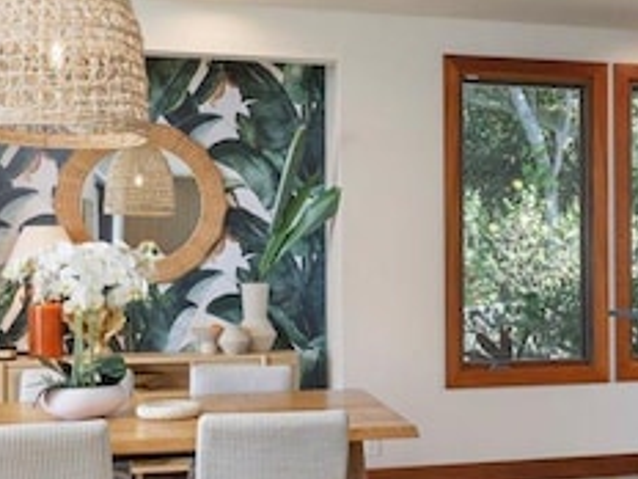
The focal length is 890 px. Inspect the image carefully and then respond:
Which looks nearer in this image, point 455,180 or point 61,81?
point 61,81

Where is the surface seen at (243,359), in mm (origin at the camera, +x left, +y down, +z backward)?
(397, 670, -5034)

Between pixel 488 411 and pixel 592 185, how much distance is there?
4.98 ft

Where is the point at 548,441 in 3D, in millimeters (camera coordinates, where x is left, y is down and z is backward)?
(-1397, 1225, -5232)

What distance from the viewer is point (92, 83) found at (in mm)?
2832

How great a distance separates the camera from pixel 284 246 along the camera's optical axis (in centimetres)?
535

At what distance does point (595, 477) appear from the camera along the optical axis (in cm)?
523

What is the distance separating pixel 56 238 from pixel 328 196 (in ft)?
5.34

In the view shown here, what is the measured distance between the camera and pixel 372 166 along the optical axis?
17.0 feet

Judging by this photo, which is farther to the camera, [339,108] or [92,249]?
[339,108]

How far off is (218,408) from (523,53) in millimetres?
3150

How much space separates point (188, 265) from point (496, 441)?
2116mm

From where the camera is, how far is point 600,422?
208 inches

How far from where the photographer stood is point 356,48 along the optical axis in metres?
5.21

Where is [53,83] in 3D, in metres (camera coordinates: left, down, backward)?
(0.77, -0.46, -2.82)

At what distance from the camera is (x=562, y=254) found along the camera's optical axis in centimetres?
539

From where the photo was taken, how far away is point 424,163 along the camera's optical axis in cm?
522

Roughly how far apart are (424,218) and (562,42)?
139cm

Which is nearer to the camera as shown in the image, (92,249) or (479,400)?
(92,249)

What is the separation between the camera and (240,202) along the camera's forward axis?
565 cm

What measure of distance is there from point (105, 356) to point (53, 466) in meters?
0.79
